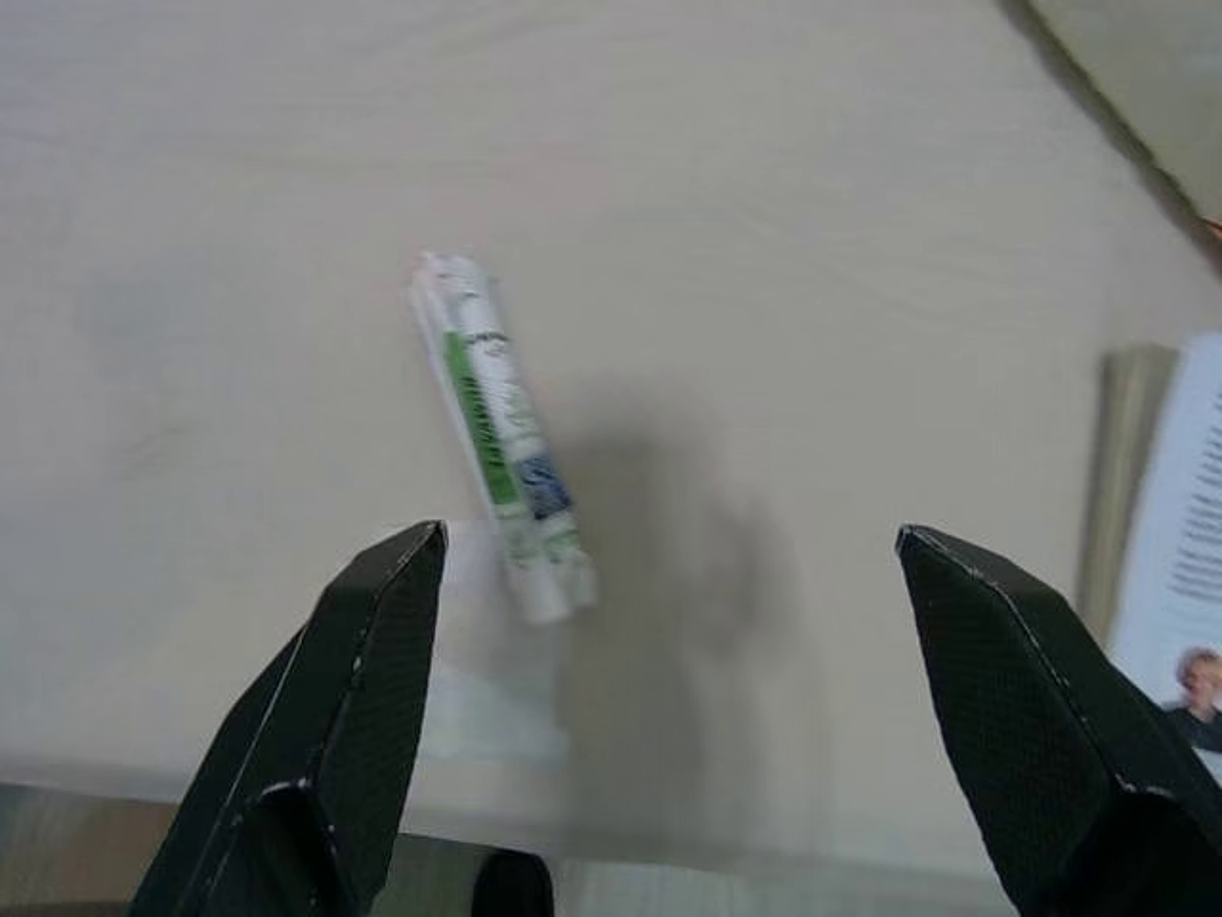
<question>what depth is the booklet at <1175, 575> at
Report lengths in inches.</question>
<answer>Around 9.9 in.</answer>
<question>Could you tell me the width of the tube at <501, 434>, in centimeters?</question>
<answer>2.8 cm</answer>
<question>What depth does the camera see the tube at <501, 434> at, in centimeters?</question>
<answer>26.9 cm.</answer>
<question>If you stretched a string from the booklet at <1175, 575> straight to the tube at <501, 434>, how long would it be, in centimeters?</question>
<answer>Best guess: 22.9 cm.</answer>
